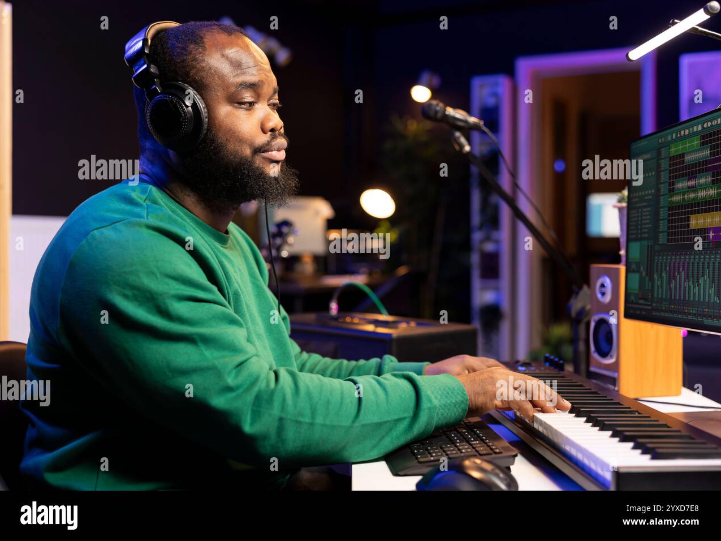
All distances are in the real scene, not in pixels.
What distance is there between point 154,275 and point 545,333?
4944 millimetres

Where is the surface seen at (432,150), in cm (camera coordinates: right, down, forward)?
(64, -107, 574)

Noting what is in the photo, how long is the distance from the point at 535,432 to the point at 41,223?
2784mm

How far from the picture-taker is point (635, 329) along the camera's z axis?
1.50m

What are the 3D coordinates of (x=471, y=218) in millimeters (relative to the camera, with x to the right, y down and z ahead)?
(1016, -477, 5853)

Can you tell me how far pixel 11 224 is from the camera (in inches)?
117

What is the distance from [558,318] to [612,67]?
2402 mm

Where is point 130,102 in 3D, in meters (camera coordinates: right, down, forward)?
(-1.54, -1.12, 4.29)

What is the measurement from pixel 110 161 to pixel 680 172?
12.5 feet

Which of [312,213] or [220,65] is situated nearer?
[220,65]

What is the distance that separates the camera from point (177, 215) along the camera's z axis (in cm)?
110

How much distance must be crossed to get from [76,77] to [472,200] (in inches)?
134

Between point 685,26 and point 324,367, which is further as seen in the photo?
point 324,367

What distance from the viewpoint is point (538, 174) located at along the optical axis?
19.0 ft

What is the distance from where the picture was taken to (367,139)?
6598 mm

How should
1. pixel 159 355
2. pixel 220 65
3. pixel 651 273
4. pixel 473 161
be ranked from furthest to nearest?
pixel 473 161
pixel 651 273
pixel 220 65
pixel 159 355

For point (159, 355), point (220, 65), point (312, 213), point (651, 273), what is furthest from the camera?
point (312, 213)

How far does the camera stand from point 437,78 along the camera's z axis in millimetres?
6079

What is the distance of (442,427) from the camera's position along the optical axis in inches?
41.3

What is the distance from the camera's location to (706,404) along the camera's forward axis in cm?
139

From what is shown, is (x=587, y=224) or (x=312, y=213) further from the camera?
(x=587, y=224)

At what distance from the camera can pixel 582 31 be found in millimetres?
5546

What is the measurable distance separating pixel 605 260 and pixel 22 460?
2932mm
